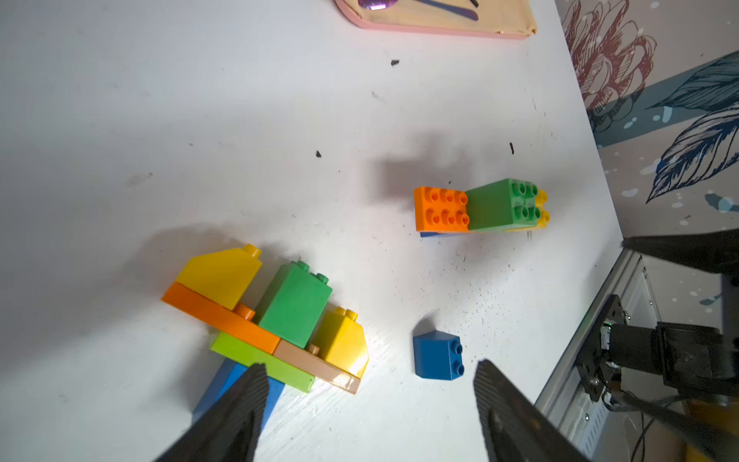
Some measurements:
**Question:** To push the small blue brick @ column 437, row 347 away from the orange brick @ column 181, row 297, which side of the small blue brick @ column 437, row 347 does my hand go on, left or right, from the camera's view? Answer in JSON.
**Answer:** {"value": "left"}

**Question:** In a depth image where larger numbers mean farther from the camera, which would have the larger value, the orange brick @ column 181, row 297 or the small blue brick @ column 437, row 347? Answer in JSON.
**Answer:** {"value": "the small blue brick"}

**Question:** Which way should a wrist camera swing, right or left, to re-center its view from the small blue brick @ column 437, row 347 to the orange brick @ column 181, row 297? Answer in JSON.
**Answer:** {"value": "left"}

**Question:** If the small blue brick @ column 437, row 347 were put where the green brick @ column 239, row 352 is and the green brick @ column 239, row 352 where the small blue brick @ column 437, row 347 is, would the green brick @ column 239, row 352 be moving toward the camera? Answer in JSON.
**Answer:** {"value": "no"}

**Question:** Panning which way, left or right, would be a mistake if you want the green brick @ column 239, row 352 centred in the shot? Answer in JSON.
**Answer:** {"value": "right"}

